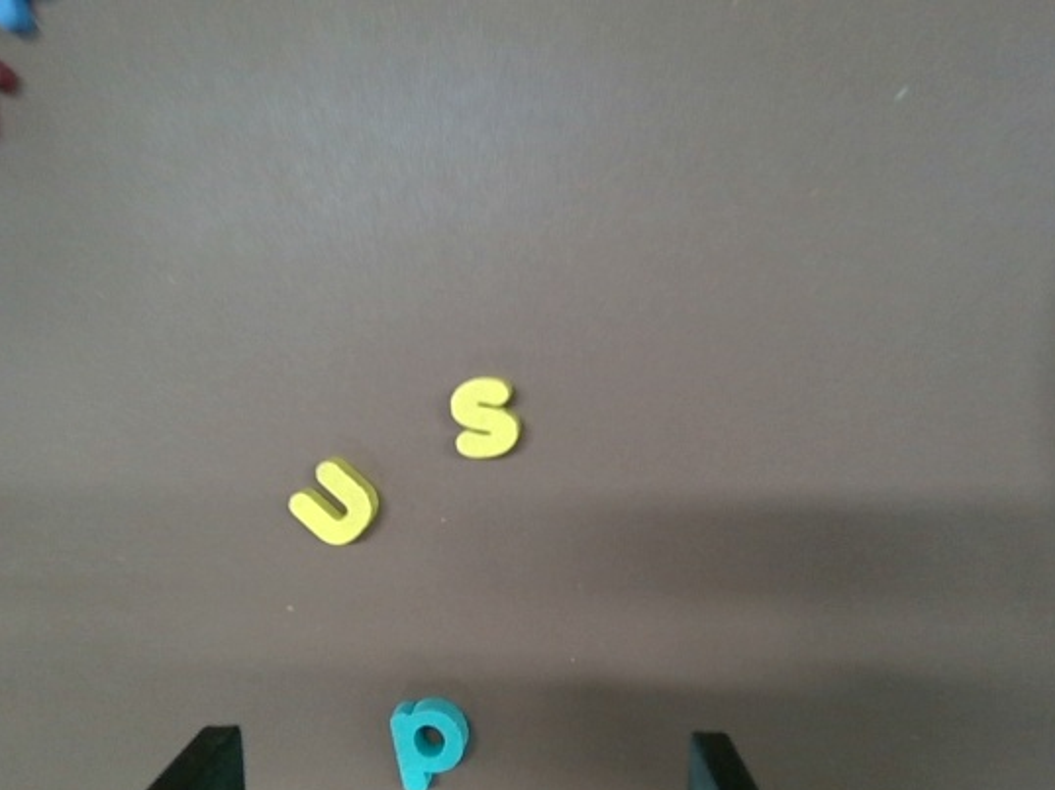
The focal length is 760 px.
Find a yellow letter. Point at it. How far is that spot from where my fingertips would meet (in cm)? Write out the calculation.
Where the fingertips would meet: pixel (472, 749), depth: about 16.4 cm
Yellow letter: pixel (493, 430), depth: about 23.7 cm
Forward = object depth - fingertip depth = 23.7 - 16.4 = 7.3 cm
Right of the fingertips: about 0.2 cm
Down from the fingertips: about -7.3 cm
Distance = sqrt(forward^2 + right^2 + down^2) = sqrt(7.3^2 + 0.2^2 + (-7.3)^2) = 10.3 cm
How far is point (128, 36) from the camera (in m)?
0.234
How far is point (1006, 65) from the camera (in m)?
0.210
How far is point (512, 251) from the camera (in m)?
0.234
